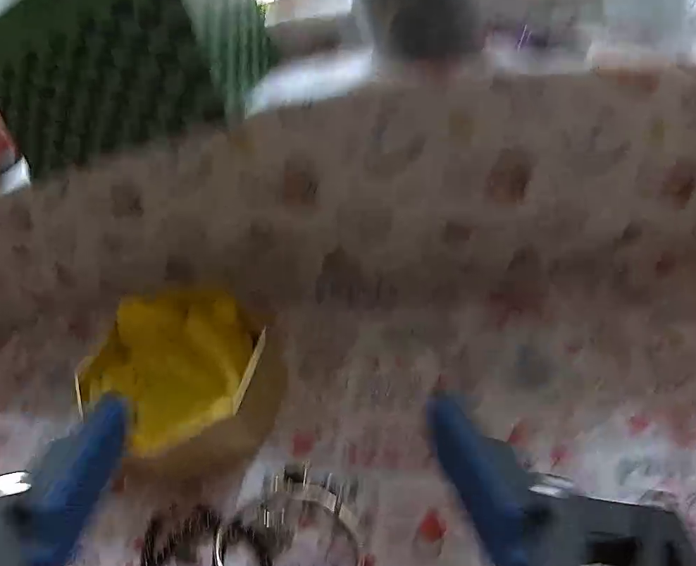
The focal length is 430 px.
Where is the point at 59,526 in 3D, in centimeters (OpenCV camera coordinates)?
(-5.3, 4.8, 6.0)

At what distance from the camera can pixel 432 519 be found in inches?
6.73

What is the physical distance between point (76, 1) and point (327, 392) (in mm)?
268

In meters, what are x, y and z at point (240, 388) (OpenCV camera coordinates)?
(-0.052, 0.053, 0.205)

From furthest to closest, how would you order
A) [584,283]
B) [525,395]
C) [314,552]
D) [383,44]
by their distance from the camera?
[584,283], [383,44], [525,395], [314,552]

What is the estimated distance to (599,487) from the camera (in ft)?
0.519

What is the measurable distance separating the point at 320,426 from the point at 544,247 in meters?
0.188

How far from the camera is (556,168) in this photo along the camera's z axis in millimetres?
239

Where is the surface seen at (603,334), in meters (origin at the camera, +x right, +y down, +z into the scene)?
(0.154, 0.030, 0.226)

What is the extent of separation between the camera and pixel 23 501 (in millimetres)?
57

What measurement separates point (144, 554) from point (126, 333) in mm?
147

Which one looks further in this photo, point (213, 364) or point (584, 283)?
point (584, 283)

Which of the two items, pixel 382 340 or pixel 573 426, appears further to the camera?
pixel 382 340

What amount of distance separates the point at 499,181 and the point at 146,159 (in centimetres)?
23.3

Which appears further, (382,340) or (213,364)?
(382,340)

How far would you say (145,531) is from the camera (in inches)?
7.15

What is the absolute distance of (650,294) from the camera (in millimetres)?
244

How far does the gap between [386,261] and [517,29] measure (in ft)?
0.643

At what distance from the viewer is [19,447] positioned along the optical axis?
0.746ft

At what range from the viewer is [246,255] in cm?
31.2

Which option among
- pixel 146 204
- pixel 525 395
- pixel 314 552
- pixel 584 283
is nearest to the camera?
pixel 314 552

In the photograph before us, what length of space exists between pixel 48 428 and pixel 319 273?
0.766 ft

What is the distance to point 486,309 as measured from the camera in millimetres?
260
